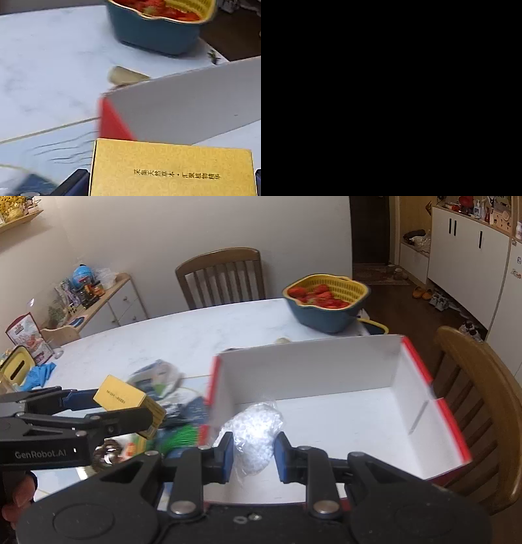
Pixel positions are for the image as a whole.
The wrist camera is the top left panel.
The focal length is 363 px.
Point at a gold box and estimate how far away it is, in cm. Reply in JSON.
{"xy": [174, 183], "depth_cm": 13.8}
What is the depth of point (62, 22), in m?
0.607
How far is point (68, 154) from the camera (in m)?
0.389
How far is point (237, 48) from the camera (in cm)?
222.6
